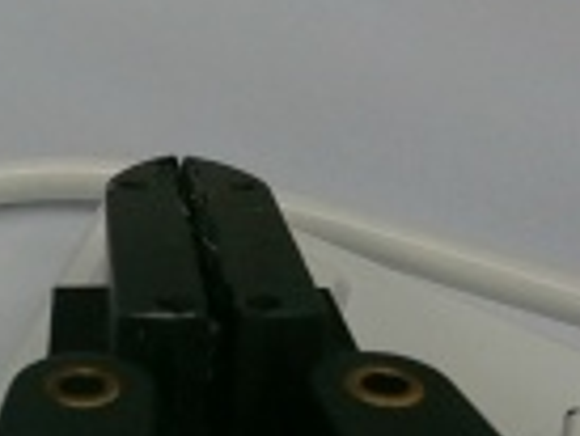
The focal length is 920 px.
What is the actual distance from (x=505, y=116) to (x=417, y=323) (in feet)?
0.247

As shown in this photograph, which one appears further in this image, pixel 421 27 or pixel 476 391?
pixel 421 27

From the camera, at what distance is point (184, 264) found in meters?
0.087

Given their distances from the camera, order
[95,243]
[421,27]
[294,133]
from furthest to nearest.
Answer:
[421,27] > [294,133] > [95,243]

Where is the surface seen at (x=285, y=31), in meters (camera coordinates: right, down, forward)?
(-0.001, -0.037, 0.183)

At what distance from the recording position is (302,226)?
15.2 centimetres

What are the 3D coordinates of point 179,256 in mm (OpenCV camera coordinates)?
(-11, 4, 88)

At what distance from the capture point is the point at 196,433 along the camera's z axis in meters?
0.080

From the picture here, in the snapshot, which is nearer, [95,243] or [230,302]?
[230,302]

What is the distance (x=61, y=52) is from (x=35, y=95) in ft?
0.038

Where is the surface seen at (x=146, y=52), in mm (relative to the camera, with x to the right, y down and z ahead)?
(-27, -31, 171)

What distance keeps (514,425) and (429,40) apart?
0.317ft

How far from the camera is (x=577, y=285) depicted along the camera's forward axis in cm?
15.2

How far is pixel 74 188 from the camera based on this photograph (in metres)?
0.146

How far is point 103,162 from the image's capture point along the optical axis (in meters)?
0.150

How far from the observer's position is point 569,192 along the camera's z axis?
175 millimetres

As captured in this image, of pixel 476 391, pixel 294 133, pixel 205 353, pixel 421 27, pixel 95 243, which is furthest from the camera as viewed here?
pixel 421 27

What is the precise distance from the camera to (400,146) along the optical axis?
0.172 meters

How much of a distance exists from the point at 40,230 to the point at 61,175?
10 millimetres

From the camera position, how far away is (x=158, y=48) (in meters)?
0.172

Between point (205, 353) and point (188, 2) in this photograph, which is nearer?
point (205, 353)

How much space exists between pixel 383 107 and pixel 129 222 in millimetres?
92
